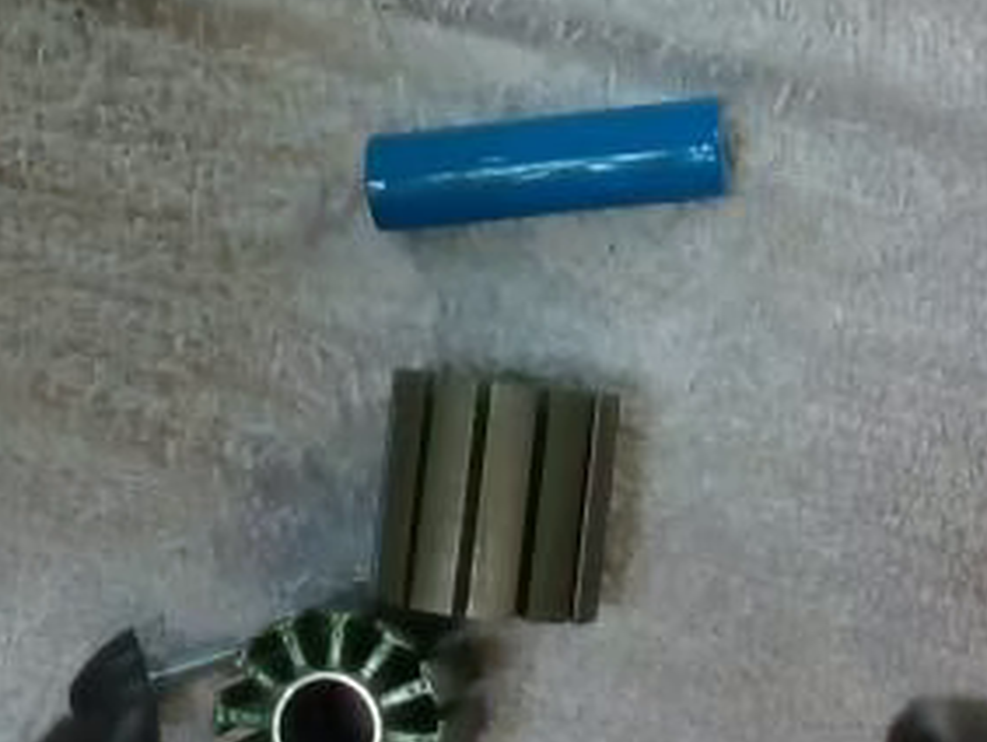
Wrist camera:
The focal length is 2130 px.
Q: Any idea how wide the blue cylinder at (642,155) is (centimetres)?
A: 1.6
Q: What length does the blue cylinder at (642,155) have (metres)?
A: 0.065
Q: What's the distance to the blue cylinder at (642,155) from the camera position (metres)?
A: 0.375
